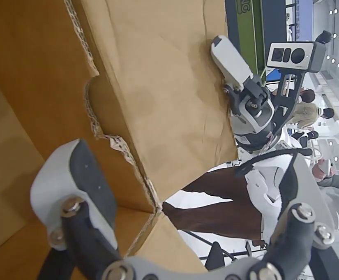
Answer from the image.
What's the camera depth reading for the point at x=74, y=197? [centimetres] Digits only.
8.2

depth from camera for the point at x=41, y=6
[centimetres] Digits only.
12.3

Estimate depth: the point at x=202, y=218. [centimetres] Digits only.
104.2

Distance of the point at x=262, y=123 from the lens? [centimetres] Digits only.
23.1

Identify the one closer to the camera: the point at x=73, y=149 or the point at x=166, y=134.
point at x=73, y=149

